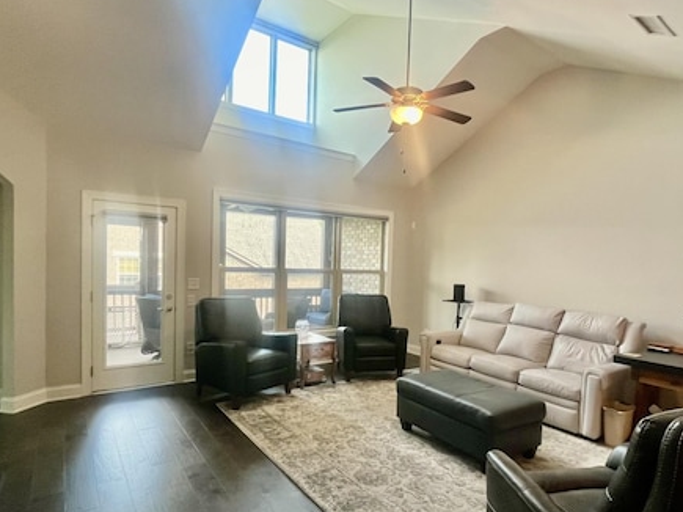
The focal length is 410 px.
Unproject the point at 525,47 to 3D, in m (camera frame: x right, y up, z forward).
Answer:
(1.99, 2.22, 4.48)

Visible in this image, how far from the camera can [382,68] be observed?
537 centimetres

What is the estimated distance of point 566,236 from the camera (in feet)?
15.6

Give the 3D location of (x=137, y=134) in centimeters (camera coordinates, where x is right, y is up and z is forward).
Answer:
(-209, 124, 449)

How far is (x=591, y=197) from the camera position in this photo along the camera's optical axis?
452 cm

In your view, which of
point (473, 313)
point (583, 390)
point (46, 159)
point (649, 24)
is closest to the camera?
point (649, 24)

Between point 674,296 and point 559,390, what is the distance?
152 cm

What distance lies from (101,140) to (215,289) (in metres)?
1.91

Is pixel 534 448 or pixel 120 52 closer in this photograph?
pixel 534 448

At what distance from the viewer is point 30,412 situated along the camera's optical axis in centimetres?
375

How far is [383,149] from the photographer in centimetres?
562

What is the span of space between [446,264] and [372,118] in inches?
93.7

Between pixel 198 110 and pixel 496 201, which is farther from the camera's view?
pixel 496 201

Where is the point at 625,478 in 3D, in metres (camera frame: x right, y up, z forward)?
(0.84, -0.66, 1.14)

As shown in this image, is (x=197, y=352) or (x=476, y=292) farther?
(x=476, y=292)

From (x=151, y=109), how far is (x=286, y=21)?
2.69 meters

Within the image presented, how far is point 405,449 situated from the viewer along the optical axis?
10.1ft

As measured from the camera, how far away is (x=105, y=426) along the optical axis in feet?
11.4

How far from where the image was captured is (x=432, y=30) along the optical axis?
470 cm

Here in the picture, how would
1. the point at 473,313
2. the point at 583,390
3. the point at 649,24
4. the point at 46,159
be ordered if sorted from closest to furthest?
the point at 649,24 → the point at 583,390 → the point at 46,159 → the point at 473,313

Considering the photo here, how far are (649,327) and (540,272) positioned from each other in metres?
1.31

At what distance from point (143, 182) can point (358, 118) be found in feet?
9.28

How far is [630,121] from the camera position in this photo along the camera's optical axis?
4.21m
